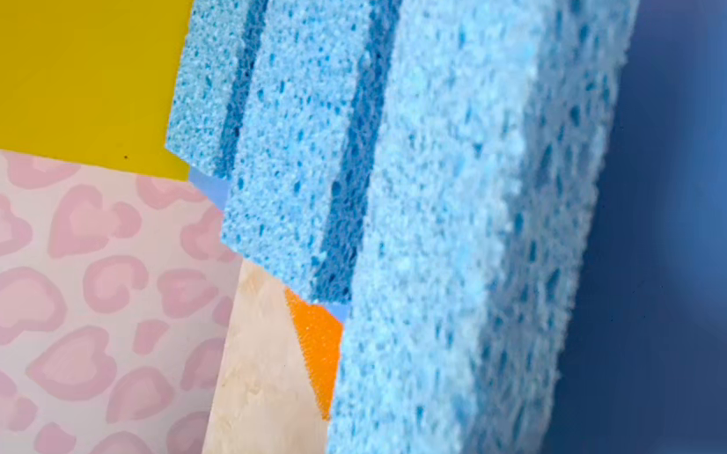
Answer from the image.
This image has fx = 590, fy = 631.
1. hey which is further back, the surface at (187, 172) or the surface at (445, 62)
The surface at (187, 172) is the farther one.
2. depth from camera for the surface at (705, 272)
0.087 m, roughly.
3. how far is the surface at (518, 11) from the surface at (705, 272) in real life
It's about 0.049 m.
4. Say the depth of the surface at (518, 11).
That's 0.078 m.
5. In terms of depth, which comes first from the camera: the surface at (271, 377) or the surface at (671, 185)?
The surface at (671, 185) is in front.
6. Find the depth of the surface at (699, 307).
The depth is 0.087 m.
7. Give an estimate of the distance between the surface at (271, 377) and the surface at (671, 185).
roughly 0.477 m
